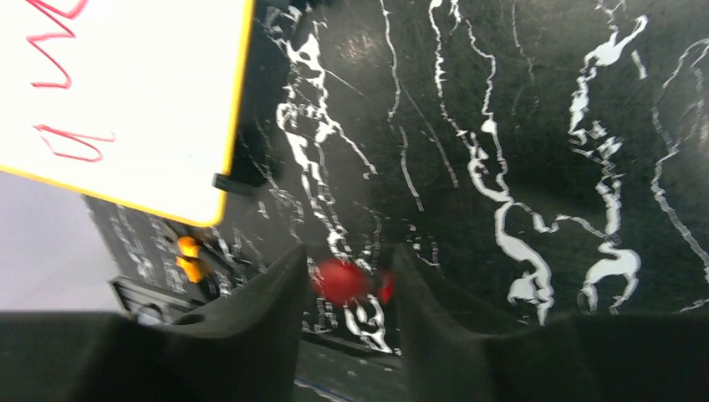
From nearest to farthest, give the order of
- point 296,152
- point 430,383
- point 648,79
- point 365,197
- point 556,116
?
point 430,383 < point 648,79 < point 556,116 < point 365,197 < point 296,152

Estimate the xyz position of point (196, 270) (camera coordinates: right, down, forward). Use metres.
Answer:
(-0.199, 0.083, 0.454)

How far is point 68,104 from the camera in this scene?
0.865 feet

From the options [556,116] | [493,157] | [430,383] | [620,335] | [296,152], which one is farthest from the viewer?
[296,152]

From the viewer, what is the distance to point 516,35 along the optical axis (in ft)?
0.535

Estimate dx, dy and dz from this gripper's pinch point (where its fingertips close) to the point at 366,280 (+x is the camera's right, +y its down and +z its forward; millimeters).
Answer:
(11, 40, 136)

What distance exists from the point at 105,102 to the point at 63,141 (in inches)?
2.52

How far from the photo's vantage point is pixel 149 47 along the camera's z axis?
0.753 ft

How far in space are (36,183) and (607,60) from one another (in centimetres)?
81.8

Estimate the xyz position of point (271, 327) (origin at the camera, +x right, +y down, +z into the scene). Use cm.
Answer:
(-1.8, 2.6, 7.6)

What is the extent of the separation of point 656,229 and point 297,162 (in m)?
0.220

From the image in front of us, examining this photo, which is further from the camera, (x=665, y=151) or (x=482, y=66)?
(x=482, y=66)

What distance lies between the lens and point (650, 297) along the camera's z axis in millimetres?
173

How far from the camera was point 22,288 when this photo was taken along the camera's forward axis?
0.614 m

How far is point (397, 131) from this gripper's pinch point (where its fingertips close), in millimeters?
97

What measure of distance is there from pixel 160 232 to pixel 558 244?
47.8 centimetres

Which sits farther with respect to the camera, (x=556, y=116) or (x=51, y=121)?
(x=51, y=121)

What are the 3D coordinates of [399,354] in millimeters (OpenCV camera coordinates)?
(36, 124, 299)

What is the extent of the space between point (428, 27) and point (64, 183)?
33.4cm

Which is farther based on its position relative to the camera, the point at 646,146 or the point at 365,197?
the point at 365,197

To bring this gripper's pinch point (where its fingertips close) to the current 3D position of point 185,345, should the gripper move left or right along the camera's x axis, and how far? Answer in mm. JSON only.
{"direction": "left", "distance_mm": 19}

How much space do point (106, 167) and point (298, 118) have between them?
0.579 feet

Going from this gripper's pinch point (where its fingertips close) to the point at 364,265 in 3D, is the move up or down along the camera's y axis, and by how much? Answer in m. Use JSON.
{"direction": "down", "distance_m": 0.028}

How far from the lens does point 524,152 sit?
7.10 inches

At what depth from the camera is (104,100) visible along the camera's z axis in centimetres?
25.9

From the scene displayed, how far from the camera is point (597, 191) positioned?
168mm

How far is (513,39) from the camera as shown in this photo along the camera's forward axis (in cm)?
16.4
